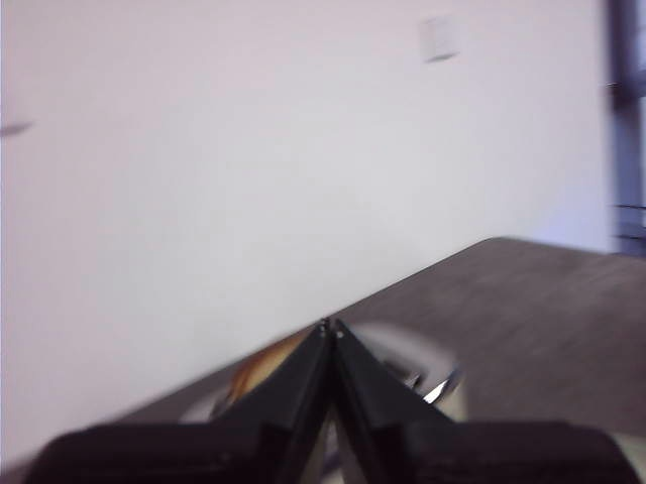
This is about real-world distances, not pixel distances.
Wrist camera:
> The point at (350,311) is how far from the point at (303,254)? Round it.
17 cm.
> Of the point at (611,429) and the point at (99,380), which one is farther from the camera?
The point at (99,380).
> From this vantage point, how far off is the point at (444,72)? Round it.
103 cm.
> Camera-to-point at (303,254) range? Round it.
91 cm.
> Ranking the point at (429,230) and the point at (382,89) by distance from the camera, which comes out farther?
The point at (429,230).
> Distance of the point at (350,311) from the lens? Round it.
97 cm.
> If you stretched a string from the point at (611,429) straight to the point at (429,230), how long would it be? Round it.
61 cm.
